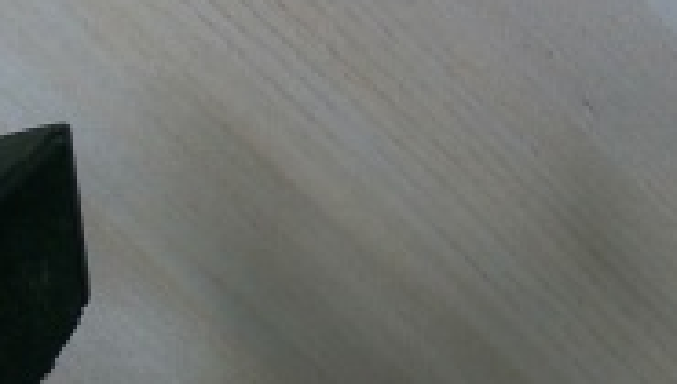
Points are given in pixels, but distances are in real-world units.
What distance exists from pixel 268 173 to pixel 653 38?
6.3 cm

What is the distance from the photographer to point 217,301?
0.404 ft

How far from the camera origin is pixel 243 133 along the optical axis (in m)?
0.12

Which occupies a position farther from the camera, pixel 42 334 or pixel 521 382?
pixel 521 382

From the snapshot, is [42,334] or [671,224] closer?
[42,334]

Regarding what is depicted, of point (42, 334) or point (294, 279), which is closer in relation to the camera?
point (42, 334)

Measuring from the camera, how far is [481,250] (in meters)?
0.12

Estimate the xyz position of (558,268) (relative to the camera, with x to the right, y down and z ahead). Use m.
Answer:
(0.034, 0.012, 0.123)

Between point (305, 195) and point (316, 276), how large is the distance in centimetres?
1.2

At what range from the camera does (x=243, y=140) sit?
0.394 ft

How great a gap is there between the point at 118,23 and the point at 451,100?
2.01 inches

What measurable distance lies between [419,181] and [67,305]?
5.4 cm

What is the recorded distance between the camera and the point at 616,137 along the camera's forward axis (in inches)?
4.74

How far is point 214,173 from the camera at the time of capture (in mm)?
121

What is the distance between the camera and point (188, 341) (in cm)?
12.4

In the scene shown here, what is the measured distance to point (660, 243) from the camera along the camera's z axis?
12.2 cm

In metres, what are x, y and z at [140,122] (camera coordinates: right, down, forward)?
(-0.029, -0.011, 0.120)

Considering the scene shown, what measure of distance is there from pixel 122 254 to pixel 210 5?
1.55 inches

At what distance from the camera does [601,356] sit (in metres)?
0.12

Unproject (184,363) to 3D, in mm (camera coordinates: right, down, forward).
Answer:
(-23, 25, 124)
